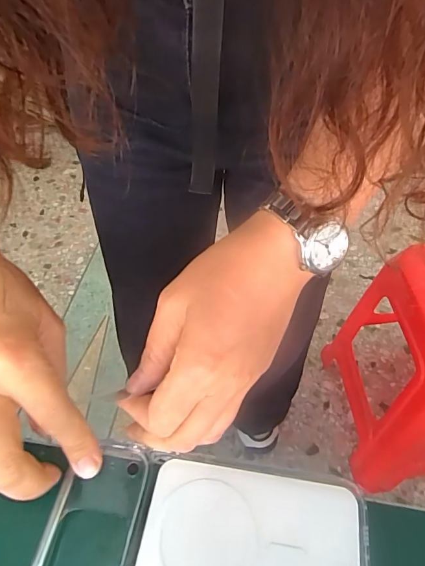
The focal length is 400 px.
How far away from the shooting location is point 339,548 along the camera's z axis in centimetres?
20.2

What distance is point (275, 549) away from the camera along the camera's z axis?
0.666 ft

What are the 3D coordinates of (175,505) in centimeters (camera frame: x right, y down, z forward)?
(-1.9, 11.9, 21.9)

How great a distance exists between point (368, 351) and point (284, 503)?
3.169ft

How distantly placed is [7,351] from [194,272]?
0.315 feet

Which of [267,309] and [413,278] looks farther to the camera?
[413,278]

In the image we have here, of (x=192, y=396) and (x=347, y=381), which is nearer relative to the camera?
(x=192, y=396)

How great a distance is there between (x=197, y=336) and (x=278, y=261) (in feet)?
0.189

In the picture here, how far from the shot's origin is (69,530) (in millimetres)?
227

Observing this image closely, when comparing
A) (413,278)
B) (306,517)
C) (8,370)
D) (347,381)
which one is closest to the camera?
(8,370)

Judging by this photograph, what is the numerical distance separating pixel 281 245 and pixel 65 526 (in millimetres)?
194

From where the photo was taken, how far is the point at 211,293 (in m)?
0.205

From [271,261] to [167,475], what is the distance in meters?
0.132

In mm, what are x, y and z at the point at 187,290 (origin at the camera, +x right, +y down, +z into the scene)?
(-13, 4, 212)

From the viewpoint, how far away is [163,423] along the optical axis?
21.0 cm

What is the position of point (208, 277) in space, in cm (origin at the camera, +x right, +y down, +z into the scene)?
(-0.2, -0.3, 21.0)

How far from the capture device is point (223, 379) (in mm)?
203

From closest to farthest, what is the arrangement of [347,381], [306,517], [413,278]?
[306,517] → [413,278] → [347,381]

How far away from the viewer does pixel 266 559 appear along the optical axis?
0.201 metres

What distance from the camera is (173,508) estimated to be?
0.715 ft

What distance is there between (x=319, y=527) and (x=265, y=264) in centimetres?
13.9

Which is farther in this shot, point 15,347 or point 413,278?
point 413,278

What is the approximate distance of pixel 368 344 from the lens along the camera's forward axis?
3.647 feet
